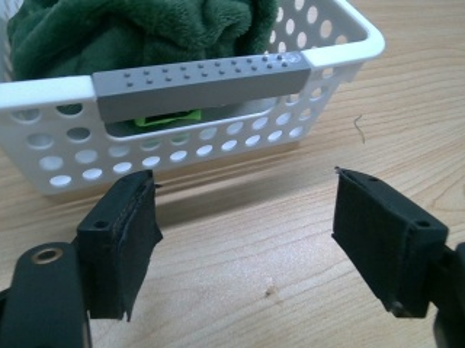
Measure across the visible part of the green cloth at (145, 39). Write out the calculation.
Physical span ≈ 13.2 cm
Edge pixels: (9, 39), (268, 39)
Span in pixels = 268 − 9 = 259 px
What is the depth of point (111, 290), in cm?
7.1
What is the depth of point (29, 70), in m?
0.15
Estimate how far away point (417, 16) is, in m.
0.33
